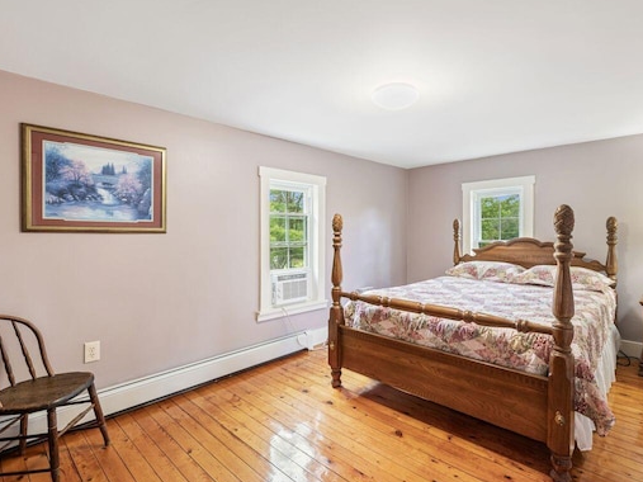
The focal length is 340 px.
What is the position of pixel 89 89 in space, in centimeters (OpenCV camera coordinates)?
(-151, -100, 241)

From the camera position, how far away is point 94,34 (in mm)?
1778

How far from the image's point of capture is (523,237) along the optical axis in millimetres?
3748

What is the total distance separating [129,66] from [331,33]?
4.00 ft

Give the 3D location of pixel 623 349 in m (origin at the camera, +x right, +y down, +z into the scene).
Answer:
(2.99, 1.07, 3.16)

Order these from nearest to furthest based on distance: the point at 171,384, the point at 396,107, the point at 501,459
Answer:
the point at 501,459, the point at 396,107, the point at 171,384

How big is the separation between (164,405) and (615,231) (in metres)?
4.26

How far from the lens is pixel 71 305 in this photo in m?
2.41

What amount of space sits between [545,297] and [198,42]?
3061 millimetres

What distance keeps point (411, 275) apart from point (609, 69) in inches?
137

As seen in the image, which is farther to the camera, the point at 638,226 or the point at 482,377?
the point at 638,226

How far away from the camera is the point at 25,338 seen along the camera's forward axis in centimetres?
226

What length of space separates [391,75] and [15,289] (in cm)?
259

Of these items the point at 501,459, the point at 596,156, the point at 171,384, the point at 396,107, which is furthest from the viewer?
the point at 596,156

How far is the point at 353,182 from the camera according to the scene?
13.9 feet

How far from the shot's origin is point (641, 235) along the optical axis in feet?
10.1

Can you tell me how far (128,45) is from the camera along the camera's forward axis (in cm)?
186

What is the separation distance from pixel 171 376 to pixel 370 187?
3.02 meters

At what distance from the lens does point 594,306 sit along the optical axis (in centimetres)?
236

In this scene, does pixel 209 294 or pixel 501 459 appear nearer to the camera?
pixel 501 459

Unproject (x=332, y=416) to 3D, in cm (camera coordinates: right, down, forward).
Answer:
(9, 121, 238)

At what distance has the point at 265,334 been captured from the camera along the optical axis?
11.2ft

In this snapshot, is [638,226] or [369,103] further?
[638,226]
